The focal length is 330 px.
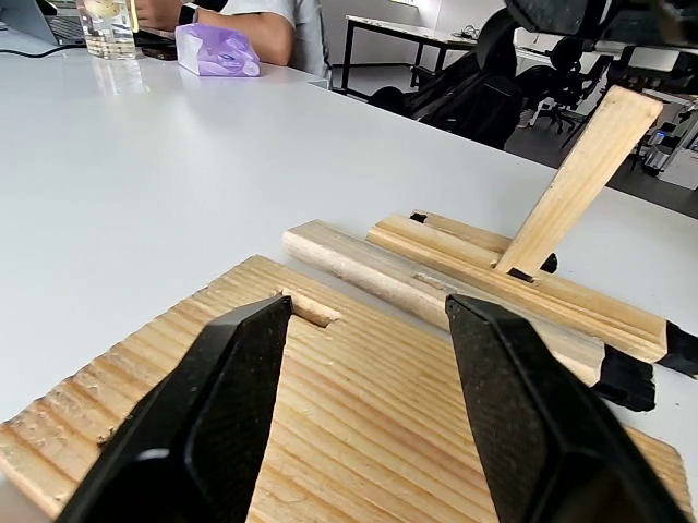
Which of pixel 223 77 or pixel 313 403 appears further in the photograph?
pixel 223 77

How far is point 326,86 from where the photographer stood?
733mm

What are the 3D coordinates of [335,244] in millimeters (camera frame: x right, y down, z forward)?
(-17, -27, 237)

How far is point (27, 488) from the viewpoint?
100 millimetres

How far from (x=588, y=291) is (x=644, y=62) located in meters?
0.148

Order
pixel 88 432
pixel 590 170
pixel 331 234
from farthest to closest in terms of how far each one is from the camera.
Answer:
pixel 331 234 > pixel 590 170 > pixel 88 432

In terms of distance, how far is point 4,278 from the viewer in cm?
19.8

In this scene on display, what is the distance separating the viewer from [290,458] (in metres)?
0.124

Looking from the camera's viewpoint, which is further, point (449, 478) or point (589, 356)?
point (589, 356)

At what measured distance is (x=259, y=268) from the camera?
19.7cm

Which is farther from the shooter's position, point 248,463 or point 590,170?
point 590,170

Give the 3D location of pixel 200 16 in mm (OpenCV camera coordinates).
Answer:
(-337, -564, 699)

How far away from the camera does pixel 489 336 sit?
0.072 metres

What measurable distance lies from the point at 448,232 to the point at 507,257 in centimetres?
6.3

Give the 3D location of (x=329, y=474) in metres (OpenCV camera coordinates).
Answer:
(-0.011, 0.071, 0.122)

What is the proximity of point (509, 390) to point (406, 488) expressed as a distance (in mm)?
83

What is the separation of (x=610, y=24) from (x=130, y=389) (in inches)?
10.56

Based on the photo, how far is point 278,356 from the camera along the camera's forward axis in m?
0.091

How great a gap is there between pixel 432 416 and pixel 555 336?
0.366ft

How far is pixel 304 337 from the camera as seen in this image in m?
0.169

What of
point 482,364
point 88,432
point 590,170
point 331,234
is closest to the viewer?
point 482,364

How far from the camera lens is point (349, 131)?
49.1 centimetres

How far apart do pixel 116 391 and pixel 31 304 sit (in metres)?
0.113
